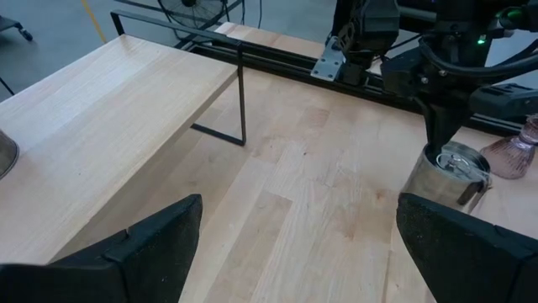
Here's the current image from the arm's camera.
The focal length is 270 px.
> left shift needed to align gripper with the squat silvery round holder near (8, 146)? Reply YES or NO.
YES
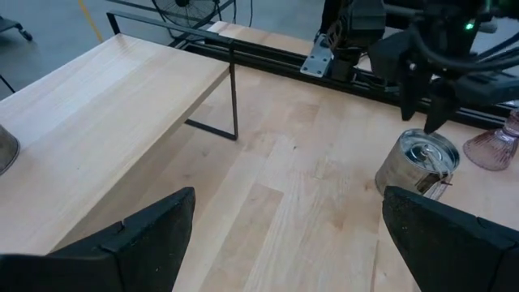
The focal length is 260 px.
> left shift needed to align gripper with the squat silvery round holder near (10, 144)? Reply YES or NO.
YES
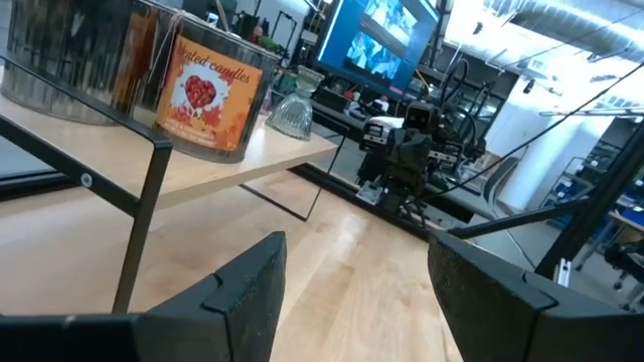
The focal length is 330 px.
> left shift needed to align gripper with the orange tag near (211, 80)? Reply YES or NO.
YES
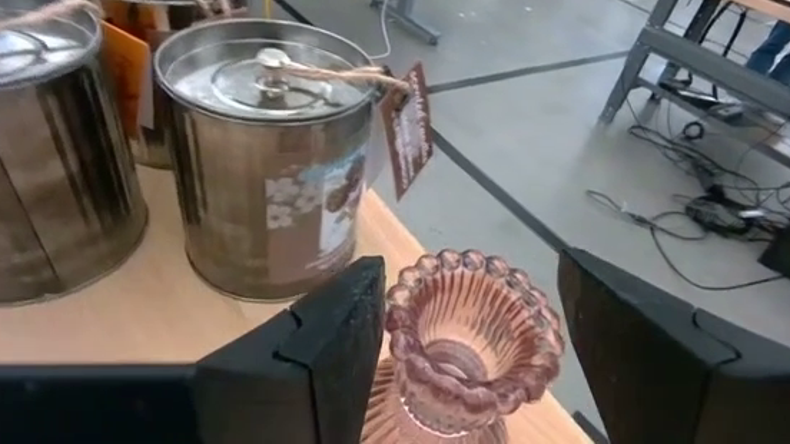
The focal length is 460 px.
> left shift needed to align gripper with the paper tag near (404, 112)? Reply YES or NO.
YES
